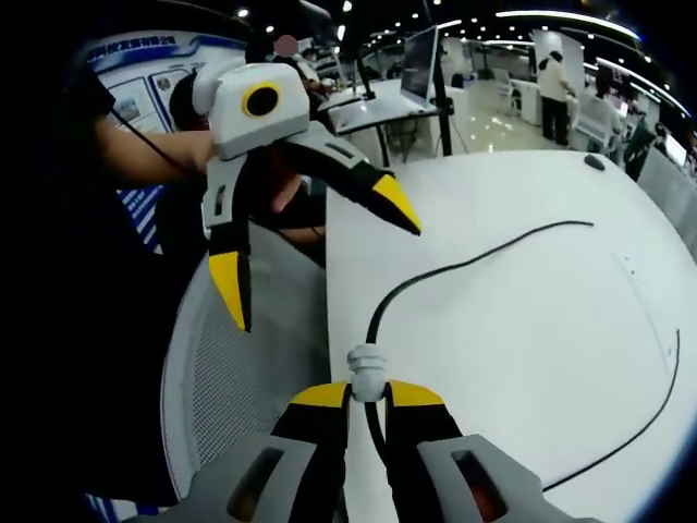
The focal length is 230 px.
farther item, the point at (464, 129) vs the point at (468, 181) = the point at (464, 129)
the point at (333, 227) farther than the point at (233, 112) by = 360 millimetres
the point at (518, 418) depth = 176 millimetres
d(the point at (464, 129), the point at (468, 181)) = 1798 millimetres
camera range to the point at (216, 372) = 207 millimetres
